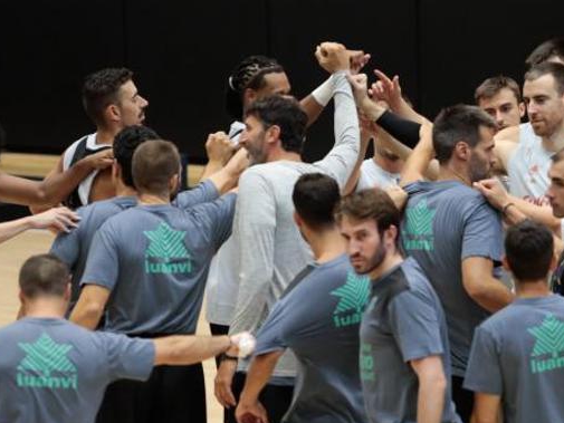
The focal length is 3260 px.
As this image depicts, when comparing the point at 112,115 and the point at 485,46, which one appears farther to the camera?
the point at 485,46

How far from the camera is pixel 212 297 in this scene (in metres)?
13.2

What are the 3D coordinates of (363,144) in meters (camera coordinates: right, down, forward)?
(0.34, -0.28, 13.79)

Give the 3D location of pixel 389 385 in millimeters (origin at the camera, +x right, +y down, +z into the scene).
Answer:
(329, 535, 10020)

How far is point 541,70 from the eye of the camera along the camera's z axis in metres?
12.9

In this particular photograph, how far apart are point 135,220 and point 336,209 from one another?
1288 mm

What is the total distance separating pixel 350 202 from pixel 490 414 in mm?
775

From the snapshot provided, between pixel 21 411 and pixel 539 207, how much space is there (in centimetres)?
314

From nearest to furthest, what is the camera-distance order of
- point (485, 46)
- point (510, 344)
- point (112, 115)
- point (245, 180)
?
point (510, 344) < point (245, 180) < point (112, 115) < point (485, 46)

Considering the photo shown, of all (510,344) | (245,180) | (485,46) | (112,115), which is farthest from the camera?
(485,46)

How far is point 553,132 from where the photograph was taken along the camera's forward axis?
42.8 ft

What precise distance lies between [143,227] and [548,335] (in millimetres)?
2215

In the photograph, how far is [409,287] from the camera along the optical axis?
32.3 feet

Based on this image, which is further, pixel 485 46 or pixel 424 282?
pixel 485 46

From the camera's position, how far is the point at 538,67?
513 inches

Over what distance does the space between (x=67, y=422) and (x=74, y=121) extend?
890 inches

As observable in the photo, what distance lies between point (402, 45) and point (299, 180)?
1846 centimetres

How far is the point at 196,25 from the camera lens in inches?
1214

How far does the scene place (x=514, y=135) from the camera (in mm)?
13942

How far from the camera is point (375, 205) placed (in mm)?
9888

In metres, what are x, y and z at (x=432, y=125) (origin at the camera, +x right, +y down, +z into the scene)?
(0.56, -0.32, 12.01)

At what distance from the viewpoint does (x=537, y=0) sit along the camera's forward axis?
27490 millimetres

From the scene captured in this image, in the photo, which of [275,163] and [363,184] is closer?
[275,163]
